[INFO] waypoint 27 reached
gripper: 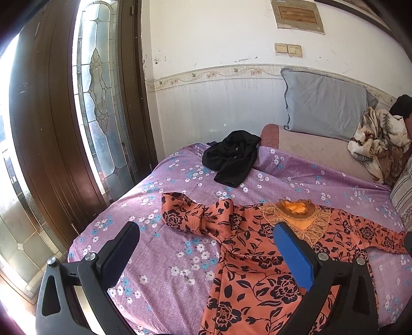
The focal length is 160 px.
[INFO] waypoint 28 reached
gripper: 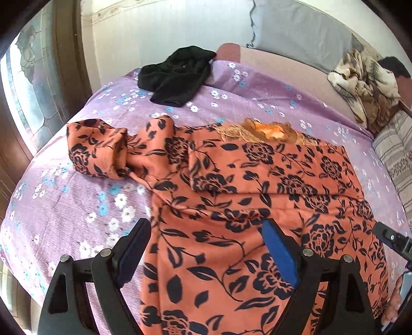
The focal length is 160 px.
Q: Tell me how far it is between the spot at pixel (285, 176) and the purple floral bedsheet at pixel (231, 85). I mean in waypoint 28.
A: 40.8 centimetres
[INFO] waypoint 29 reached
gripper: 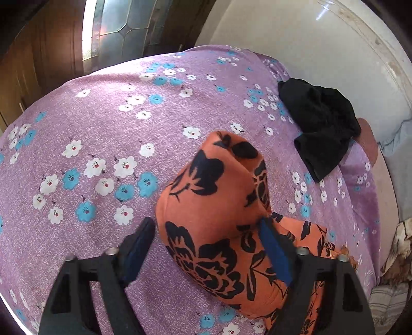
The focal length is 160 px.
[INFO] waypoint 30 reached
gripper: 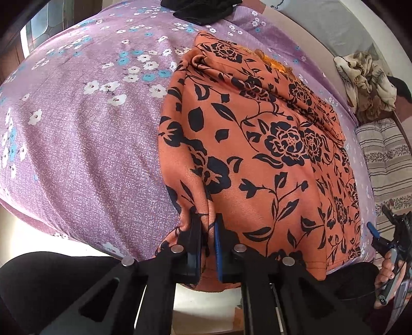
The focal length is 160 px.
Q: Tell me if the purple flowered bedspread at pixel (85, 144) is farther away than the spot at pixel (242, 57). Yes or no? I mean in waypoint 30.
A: No
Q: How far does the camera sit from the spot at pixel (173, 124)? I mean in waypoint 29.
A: 19.9 centimetres
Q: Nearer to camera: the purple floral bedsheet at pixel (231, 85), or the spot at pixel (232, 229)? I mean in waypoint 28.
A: The spot at pixel (232, 229)
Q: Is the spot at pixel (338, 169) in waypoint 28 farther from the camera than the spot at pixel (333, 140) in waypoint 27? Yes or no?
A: No
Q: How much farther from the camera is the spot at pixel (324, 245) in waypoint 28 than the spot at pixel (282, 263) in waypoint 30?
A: 11.3 centimetres
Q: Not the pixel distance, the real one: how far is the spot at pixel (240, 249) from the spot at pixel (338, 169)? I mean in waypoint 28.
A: 32.7 centimetres
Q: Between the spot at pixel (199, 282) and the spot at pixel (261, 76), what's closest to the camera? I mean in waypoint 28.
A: The spot at pixel (199, 282)
